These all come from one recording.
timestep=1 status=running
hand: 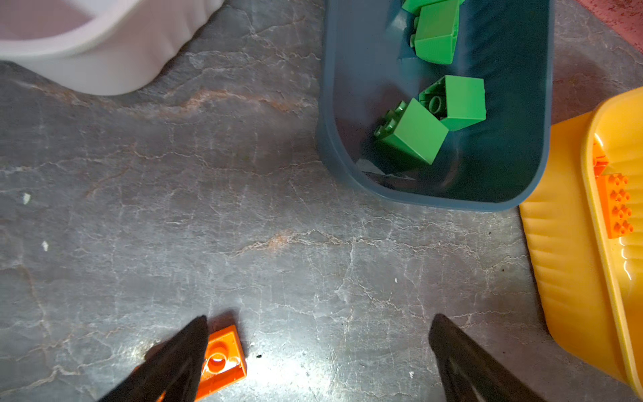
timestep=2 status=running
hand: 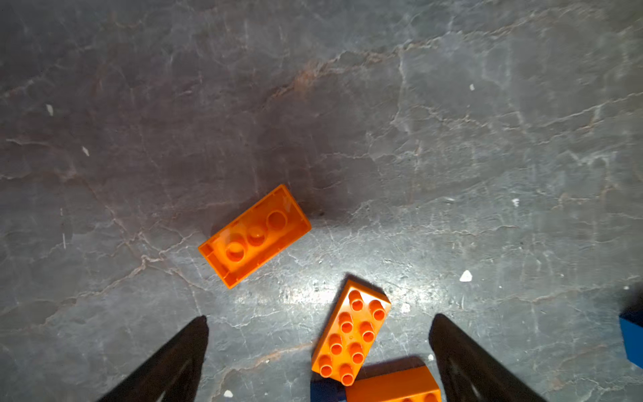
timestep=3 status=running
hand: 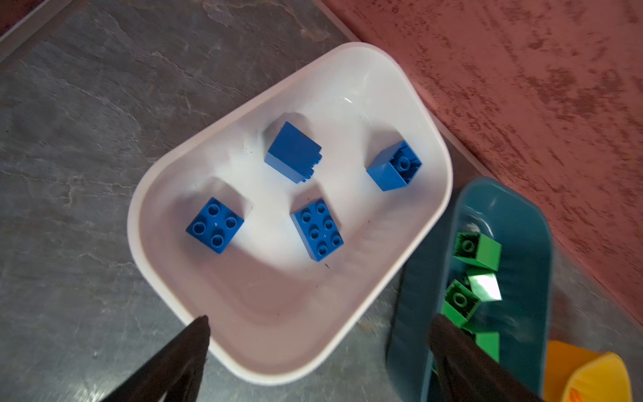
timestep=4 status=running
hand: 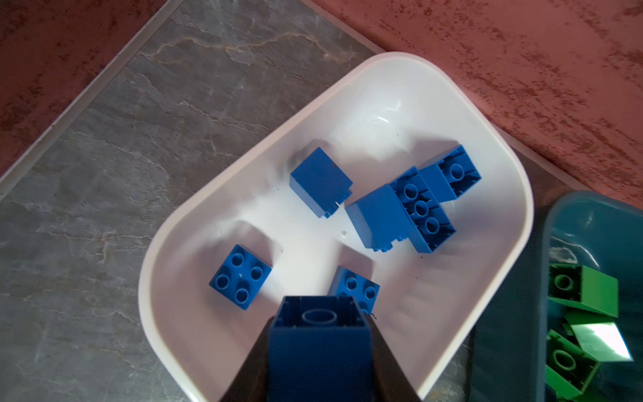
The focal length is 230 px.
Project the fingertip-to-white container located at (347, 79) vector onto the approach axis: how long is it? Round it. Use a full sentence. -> Along the gripper's pointing direction, the white container located at (347, 79) lies ahead of the fingertips by 4 in.
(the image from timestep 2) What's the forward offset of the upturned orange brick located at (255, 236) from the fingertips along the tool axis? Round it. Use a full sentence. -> Ignoring sideways offset, the upturned orange brick located at (255, 236) is ahead of the fingertips along the tool axis by 2 in.
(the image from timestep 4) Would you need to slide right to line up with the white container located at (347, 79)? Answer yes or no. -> yes
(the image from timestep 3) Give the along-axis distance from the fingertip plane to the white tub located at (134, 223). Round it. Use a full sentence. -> Measured along the approach axis, the fingertips are short of the white tub located at (134, 223) by 2 in.
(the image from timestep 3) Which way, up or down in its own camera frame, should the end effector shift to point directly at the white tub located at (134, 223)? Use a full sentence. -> As shown by the wrist cam, the gripper reaches the white tub located at (134, 223) in aim by moving up.
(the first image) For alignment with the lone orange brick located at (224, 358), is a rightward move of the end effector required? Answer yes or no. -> no
